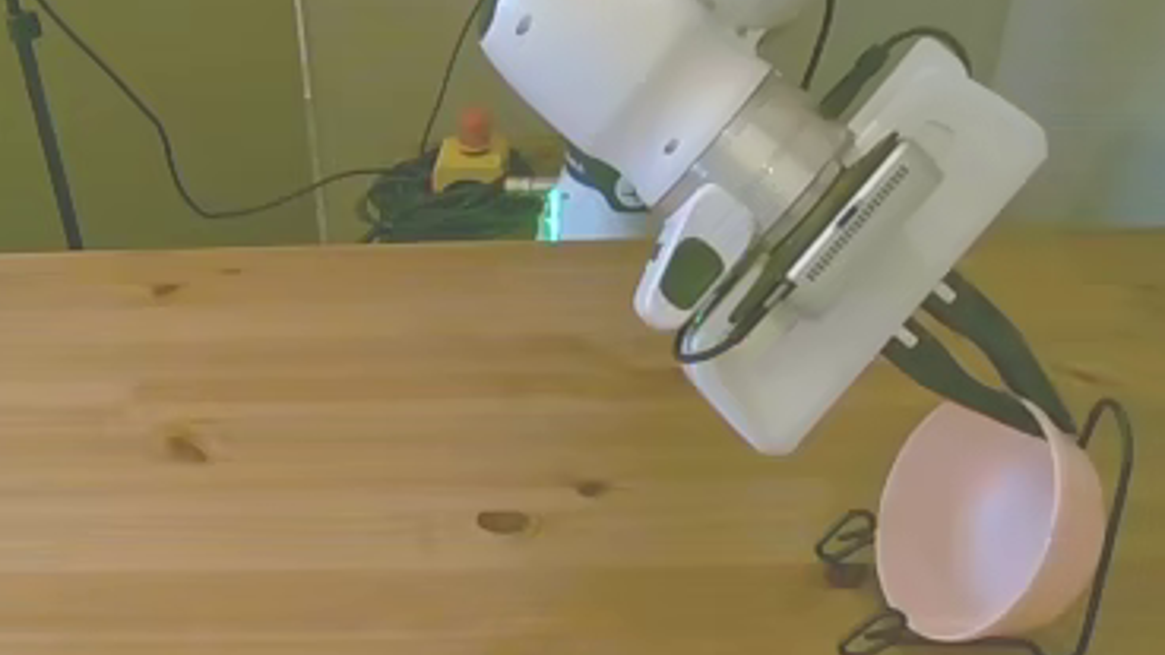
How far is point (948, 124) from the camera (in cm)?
57.7
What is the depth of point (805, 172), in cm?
55.8
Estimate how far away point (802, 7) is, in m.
0.593
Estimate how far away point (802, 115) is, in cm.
56.6
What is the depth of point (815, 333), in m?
0.584
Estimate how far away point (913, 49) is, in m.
0.589
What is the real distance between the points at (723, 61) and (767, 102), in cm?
2.8
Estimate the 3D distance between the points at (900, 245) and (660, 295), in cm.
11.4
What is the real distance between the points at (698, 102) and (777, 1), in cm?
6.7
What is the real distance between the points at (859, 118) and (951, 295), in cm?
9.4
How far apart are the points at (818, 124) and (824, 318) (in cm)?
8.9
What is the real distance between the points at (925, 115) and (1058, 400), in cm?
14.7
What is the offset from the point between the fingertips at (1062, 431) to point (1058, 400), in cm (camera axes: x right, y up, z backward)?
-0.7, 1.6, 1.1
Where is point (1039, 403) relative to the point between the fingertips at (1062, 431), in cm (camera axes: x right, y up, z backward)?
-1.4, 1.4, 0.8
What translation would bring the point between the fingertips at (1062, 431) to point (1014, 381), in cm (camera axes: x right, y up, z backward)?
-2.7, 2.4, 1.0
